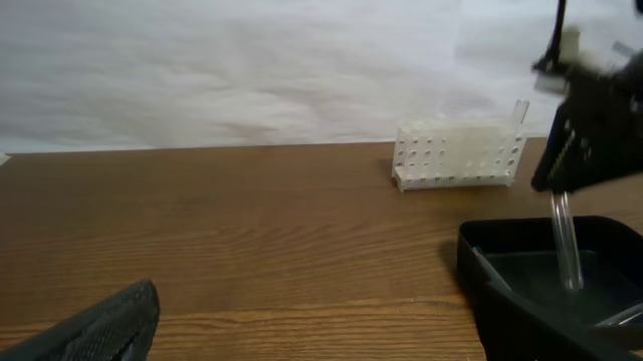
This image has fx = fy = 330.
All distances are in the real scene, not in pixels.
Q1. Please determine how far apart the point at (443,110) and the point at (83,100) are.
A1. Around 26.1 inches.

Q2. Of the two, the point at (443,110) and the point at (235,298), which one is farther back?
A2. The point at (443,110).

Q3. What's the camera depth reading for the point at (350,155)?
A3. Around 23.2 inches.

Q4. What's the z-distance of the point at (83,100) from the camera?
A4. Around 22.6 inches.

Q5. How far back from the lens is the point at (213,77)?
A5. Around 22.4 inches.

